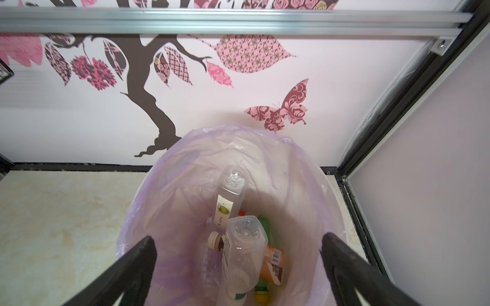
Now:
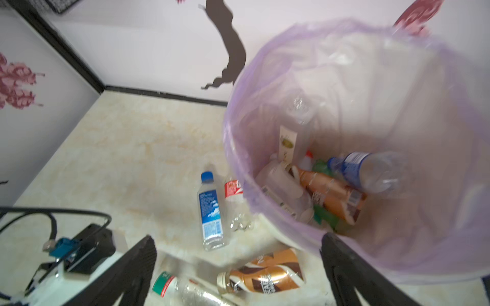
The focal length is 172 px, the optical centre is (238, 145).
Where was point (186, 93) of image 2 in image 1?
[119, 161]
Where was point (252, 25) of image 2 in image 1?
[175, 106]
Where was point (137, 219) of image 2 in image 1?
out of view
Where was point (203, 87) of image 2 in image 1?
[136, 155]
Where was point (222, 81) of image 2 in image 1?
[156, 148]
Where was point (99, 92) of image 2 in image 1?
[4, 173]
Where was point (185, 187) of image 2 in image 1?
hidden
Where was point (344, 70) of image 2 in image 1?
[244, 152]
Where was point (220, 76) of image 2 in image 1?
[153, 144]
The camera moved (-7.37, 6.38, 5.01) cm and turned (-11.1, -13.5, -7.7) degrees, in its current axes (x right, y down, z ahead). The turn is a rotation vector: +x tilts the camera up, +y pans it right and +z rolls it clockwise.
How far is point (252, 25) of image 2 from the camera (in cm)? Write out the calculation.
Match in image 1: (175, 106)
Lens distortion: small, but non-square pixels can throw off triangulation
Depth ≈ 41.0 cm
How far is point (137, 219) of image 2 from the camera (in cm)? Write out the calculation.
Match in image 1: out of view, so can't triangulate
Depth ≈ 43.3 cm
